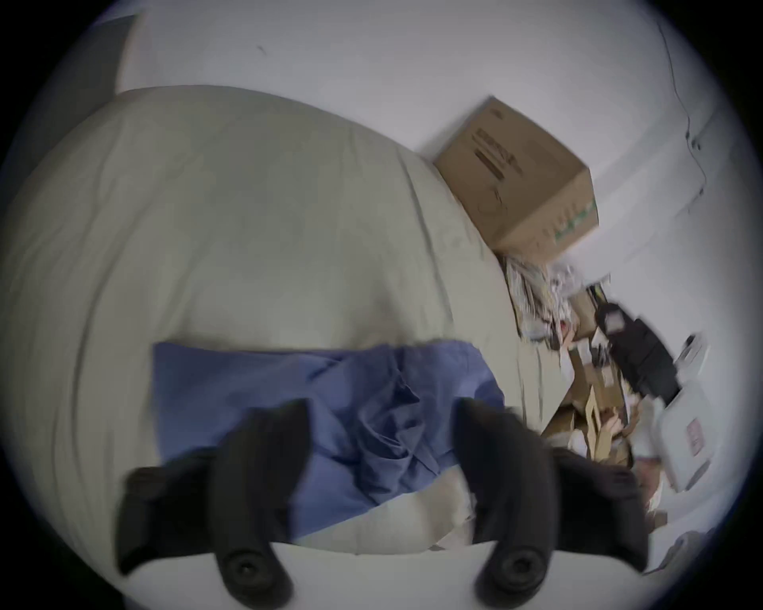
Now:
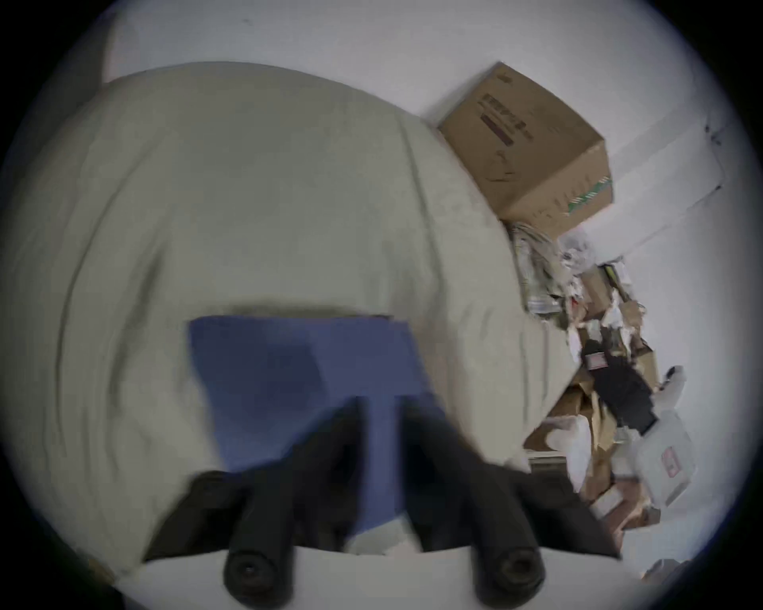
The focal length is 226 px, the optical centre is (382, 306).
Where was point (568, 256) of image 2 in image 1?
[556, 281]
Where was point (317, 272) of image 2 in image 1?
[343, 306]
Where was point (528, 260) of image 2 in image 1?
[520, 289]
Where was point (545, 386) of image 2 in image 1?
[540, 406]
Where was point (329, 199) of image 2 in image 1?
[347, 237]
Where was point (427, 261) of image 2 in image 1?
[433, 295]
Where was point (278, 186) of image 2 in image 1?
[301, 222]
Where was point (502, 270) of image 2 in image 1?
[496, 300]
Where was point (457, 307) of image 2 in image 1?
[460, 336]
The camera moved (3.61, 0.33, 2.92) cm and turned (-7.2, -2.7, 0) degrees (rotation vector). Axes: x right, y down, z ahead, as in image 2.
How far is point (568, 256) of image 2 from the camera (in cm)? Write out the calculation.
Same point in image 1: (556, 281)
Lens distortion: too large to triangulate
Depth by eye ≈ 74.6 cm
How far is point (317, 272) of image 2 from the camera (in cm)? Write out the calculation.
Same point in image 1: (343, 306)
Lens distortion: small
Without the rotation = (343, 306) rotated by (7.2, 2.7, 0) degrees = (354, 278)
Parallax in x = 354 − 317 = 37 px
Pixels from centre = 354 − 382 = -28 px
Depth = (focal length × move right − pixels from centre × move ahead) ÷ parallax = (226 × 3.61 − (-28) × 2.92) ÷ 37 = (815.86 − (-81.76)) ÷ 37 = 897.62 ÷ 37 = 24.3 cm
